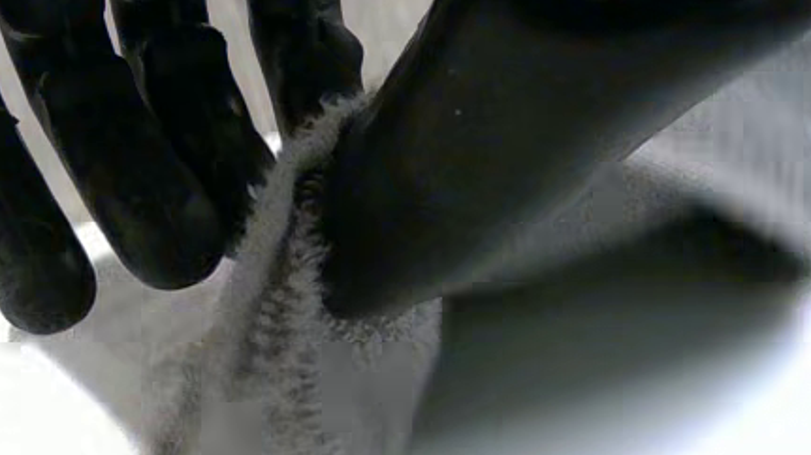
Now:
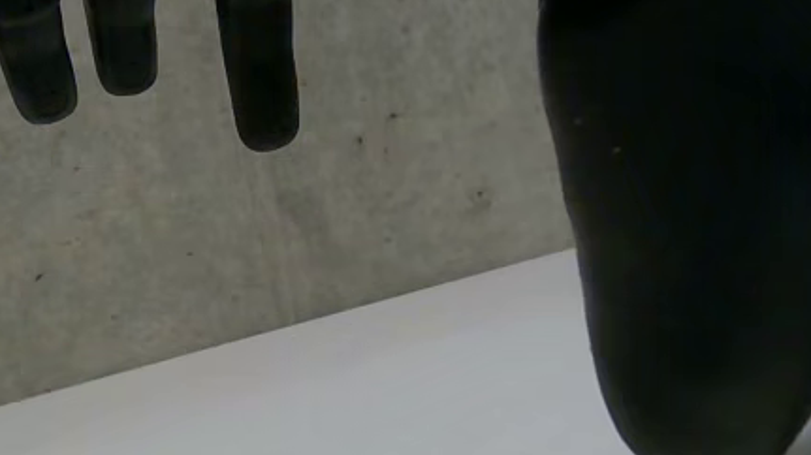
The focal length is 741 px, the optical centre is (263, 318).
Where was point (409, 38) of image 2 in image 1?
out of view
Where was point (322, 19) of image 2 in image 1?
out of view
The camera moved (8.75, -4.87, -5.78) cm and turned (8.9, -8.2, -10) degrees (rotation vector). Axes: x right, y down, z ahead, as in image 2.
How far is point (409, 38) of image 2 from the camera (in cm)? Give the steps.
In image 1: out of view, so can't triangulate
Depth ≈ 67.3 cm
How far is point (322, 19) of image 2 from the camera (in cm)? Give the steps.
In image 1: out of view, so can't triangulate
Depth ≈ 65.0 cm
